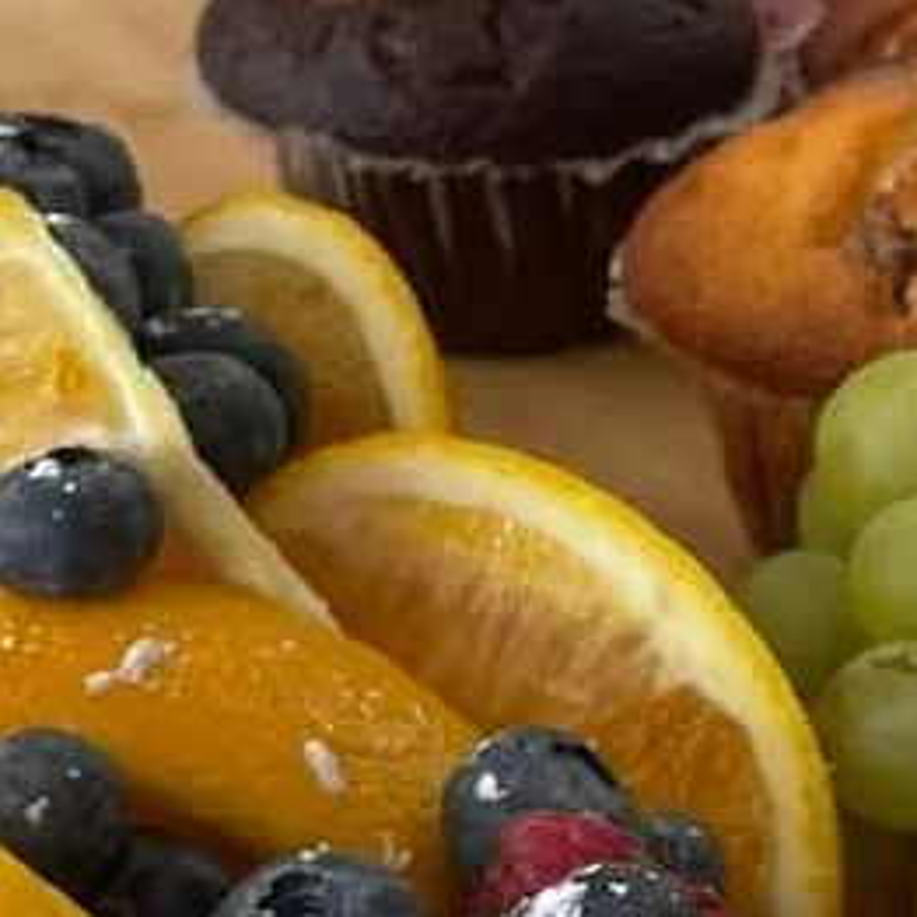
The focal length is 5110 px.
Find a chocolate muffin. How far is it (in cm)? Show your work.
Location: (484, 82)
Edge pixels: (204, 12), (715, 138)
Size in the image = sqrt((715 - 204)^2 + (138 - 12)^2) = 526 px
True size ≈ 6.9 cm
Distance from the camera = focal length * true size / size in the image = 5110 * 6.9 / 526 = 67.0 cm
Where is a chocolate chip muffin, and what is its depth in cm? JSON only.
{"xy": [904, 250], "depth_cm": 59.4}
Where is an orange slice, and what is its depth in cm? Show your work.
Location: (579, 642)
Edge pixels: (327, 453), (838, 852)
Size in the image = sqrt((838 - 327)^2 + (852 - 453)^2) = 648 px
True size ≈ 6.8 cm
Distance from the camera = focal length * true size / size in the image = 5110 * 6.8 / 648 = 53.6 cm
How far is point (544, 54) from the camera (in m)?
0.661
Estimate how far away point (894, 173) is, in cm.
59.8
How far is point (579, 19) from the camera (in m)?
0.663
